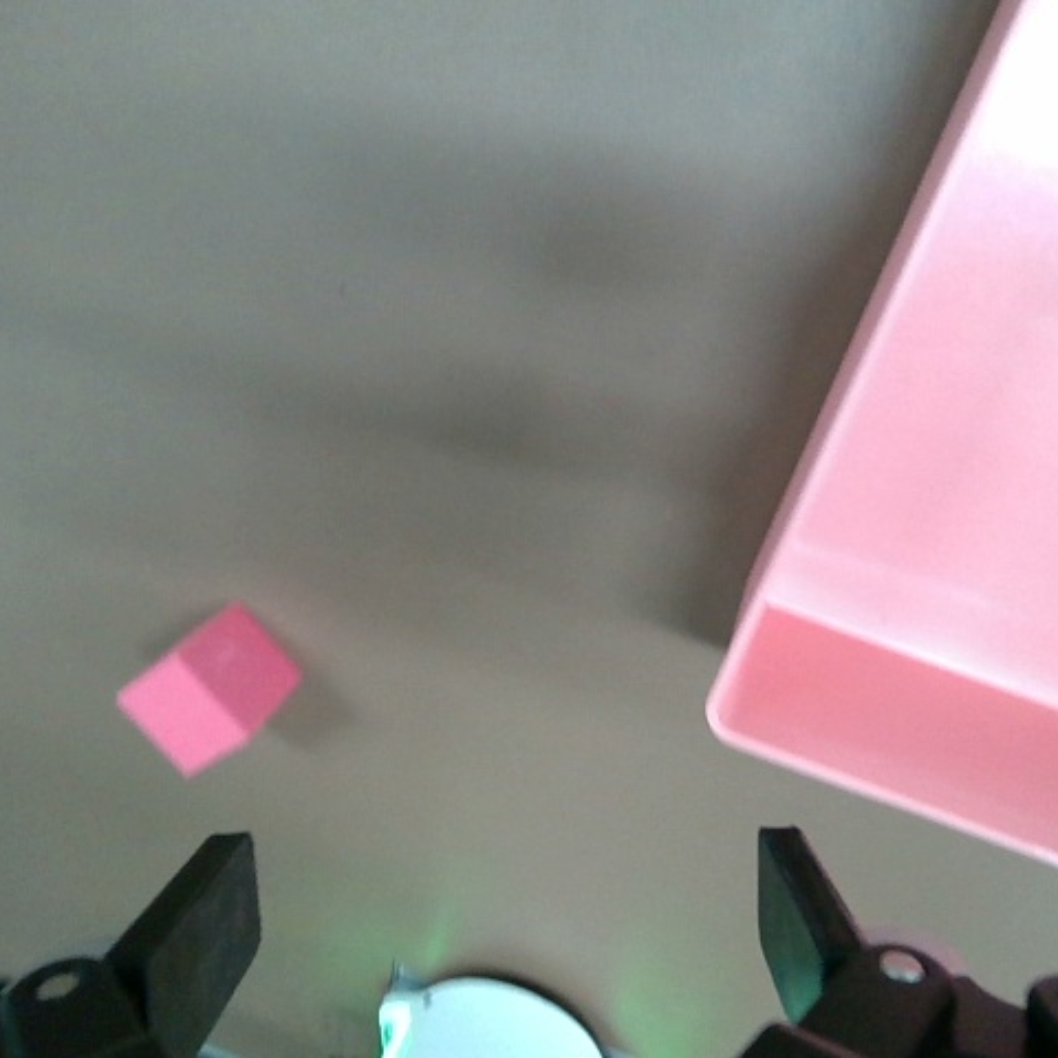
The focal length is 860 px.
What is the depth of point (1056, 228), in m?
0.317
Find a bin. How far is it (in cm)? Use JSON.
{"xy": [913, 552], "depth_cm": 38.5}
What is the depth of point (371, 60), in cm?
35.2
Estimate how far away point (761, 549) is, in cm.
40.0
